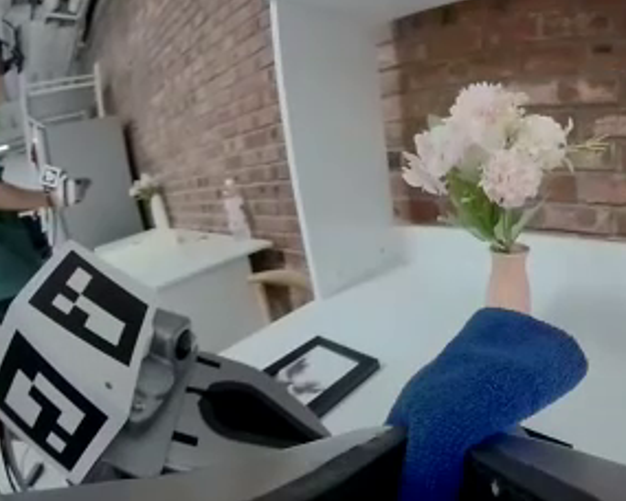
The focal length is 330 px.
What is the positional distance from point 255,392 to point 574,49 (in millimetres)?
650

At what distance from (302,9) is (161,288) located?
2.633ft

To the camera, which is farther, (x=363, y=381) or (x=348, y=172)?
(x=348, y=172)

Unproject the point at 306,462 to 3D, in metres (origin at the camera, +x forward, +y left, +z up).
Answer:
(0.077, 0.004, -0.053)

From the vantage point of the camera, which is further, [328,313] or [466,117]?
[328,313]

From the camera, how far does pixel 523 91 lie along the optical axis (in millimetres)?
480

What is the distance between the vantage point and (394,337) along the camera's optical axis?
434 mm

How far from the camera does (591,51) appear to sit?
0.368m

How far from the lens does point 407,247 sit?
2.279 ft

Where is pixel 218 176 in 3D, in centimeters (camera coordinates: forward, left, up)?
(141.0, 39.3, 29.8)

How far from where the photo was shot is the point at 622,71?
34.0 cm

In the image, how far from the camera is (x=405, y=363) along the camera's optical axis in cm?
37.5

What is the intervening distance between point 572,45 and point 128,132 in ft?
8.526

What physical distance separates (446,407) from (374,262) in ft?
1.994

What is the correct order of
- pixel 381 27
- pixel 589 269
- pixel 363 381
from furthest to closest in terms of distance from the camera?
pixel 381 27 → pixel 589 269 → pixel 363 381

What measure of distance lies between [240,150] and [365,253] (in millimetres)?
768

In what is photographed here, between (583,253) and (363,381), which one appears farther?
(583,253)

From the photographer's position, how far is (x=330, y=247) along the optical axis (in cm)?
60.5

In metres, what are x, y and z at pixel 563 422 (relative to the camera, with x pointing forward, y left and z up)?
(0.217, -0.214, -0.160)

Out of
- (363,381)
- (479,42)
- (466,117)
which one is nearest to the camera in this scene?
(466,117)

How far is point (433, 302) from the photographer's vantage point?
0.503m

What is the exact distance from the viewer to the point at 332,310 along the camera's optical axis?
0.555 meters

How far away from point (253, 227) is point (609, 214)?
114.6cm
